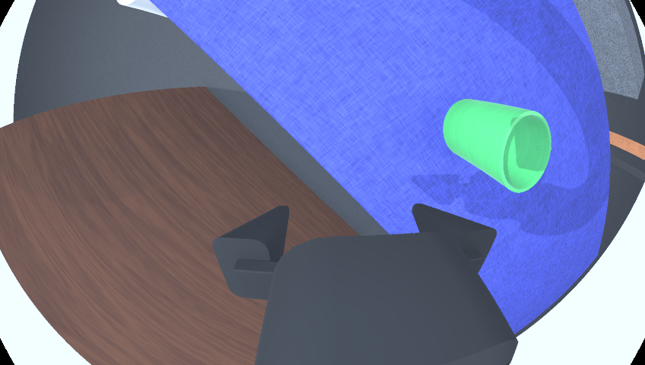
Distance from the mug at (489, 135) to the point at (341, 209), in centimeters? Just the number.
104.9

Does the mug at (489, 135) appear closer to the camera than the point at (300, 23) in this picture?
yes

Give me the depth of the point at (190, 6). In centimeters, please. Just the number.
16.2

